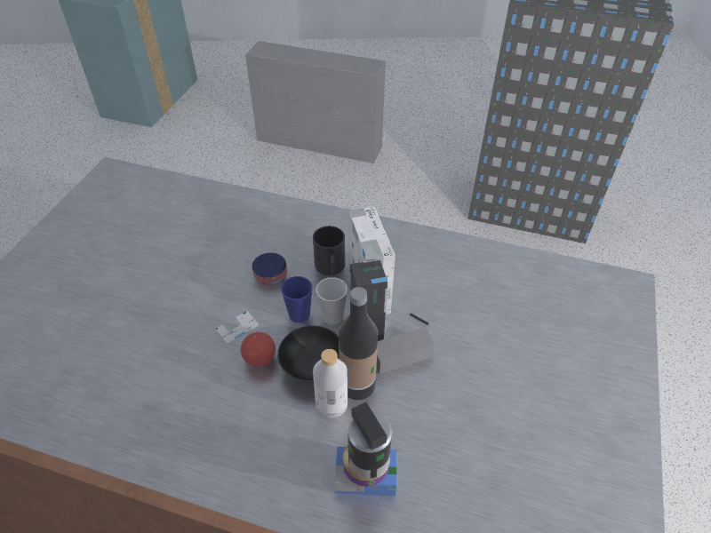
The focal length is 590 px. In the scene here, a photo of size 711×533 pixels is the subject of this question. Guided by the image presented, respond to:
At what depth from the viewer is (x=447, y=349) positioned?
4.380 feet

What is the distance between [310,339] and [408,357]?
0.729 ft

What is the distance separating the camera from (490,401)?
1.244 meters

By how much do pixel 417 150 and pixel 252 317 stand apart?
1754 mm

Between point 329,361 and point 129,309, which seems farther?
point 129,309

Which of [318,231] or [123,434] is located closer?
[123,434]

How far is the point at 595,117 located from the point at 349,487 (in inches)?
62.72

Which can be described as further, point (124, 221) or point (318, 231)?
point (124, 221)

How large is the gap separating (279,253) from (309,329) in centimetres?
29.4

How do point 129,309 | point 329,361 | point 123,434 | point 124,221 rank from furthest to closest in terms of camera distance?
point 124,221
point 129,309
point 123,434
point 329,361

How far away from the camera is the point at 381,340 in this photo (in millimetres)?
1294

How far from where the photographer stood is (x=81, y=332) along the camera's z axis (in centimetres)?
136.3

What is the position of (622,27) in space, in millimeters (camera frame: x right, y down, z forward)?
(828, -740, 1838)

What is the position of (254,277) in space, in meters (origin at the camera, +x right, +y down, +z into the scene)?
(-0.250, 0.028, 1.470)

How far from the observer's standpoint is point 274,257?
148.2cm

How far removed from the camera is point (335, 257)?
1.444 m

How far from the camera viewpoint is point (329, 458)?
1157 mm

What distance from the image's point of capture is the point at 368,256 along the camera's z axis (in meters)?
1.255

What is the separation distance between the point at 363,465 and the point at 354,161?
6.662ft

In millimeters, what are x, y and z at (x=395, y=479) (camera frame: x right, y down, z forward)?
(74, 388, 1081)

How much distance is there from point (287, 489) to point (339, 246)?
57.1cm

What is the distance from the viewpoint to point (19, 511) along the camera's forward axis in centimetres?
118.0

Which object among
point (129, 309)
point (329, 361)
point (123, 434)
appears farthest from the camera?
point (129, 309)
